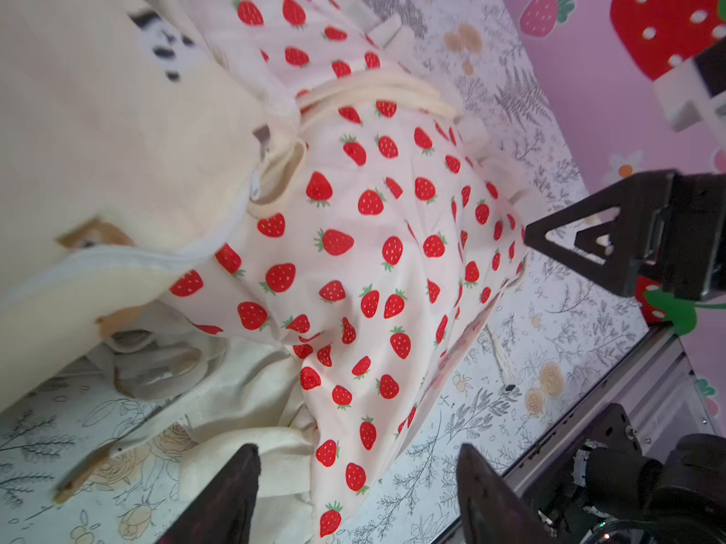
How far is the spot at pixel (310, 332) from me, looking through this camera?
19.4 centimetres
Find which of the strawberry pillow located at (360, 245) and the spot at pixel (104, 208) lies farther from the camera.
the strawberry pillow located at (360, 245)
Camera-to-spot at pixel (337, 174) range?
18.4 centimetres
